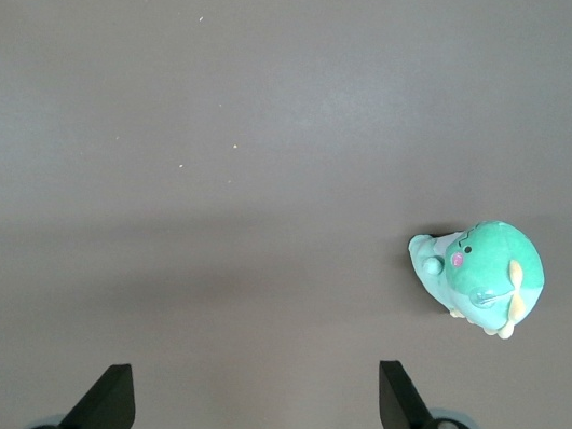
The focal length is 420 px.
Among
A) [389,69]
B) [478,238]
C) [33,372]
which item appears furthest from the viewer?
[33,372]

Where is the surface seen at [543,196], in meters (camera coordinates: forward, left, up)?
(0.615, -0.381, 0.026)

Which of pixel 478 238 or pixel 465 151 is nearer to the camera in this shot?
pixel 478 238

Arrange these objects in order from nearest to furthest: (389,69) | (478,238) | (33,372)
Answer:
(478,238) → (389,69) → (33,372)

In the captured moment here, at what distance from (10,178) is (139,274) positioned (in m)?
0.232

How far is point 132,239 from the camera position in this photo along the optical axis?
61.8 cm

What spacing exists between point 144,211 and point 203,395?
30.3 centimetres

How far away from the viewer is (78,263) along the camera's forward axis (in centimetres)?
62.3

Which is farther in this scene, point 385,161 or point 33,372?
point 33,372

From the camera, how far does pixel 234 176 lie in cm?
60.7

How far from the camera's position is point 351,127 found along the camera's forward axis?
0.599 meters

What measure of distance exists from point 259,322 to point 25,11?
55.2 centimetres

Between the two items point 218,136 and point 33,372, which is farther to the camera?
point 33,372

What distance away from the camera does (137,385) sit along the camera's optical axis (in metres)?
0.650

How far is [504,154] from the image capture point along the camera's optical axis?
1.988 ft

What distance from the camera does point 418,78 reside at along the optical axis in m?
0.590

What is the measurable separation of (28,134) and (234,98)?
30.1 cm

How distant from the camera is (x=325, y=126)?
598 millimetres

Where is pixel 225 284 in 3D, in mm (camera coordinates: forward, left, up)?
(629, 92, -105)

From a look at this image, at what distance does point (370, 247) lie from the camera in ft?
2.046

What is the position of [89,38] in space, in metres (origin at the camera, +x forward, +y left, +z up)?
(0.576, 0.273, 0.245)

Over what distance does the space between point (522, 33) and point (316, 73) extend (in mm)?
293

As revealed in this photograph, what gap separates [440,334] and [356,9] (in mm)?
497
